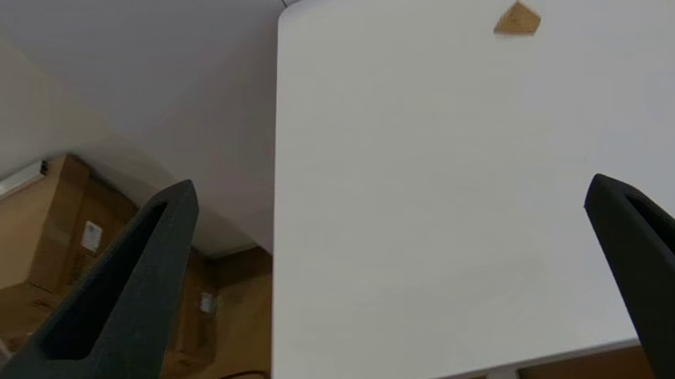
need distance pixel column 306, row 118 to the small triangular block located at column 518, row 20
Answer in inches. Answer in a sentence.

The distance separating pixel column 306, row 118 and the small triangular block located at column 518, row 20 is roughly 10.7 in.

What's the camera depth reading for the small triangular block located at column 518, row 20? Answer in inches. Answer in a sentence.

From the viewpoint of this photo, the small triangular block located at column 518, row 20 is 22.9 in away.

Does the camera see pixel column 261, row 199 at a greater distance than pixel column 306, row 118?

Yes

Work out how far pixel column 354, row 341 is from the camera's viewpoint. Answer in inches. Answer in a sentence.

Relative to the camera, pixel column 354, row 341 sits at a depth of 18.0 in.

